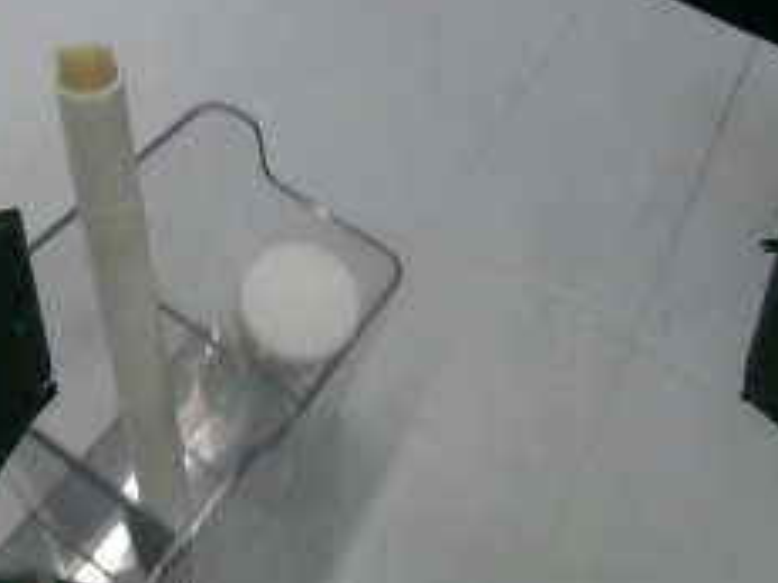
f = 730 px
distance the cap @ (298, 308) to the stick @ (122, 311) - 38 mm
the cap grip opening - 26 mm
